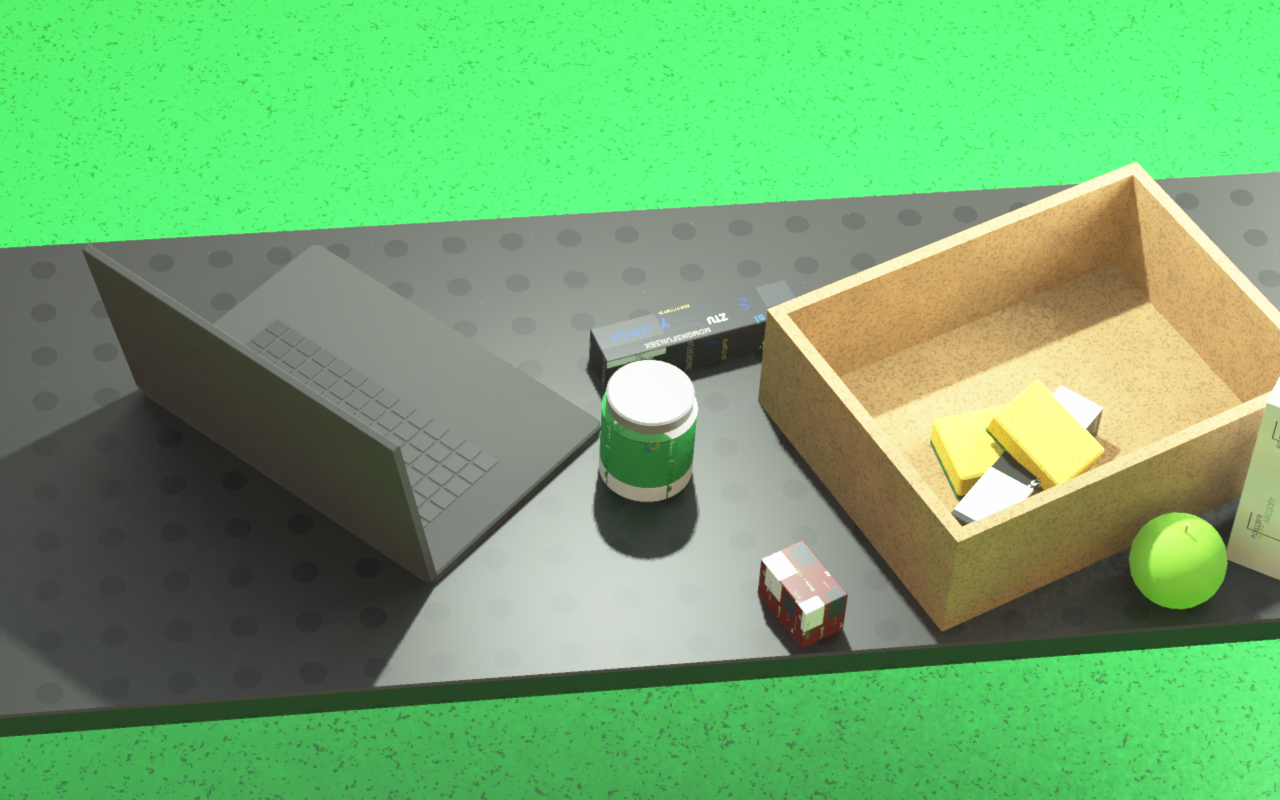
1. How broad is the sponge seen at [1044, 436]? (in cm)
About 9 centimetres
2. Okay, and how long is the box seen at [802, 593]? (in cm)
About 8 centimetres
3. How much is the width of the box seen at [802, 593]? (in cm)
About 6 centimetres
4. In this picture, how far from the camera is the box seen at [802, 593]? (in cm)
About 283 centimetres
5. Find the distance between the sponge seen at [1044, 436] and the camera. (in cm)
About 293 centimetres
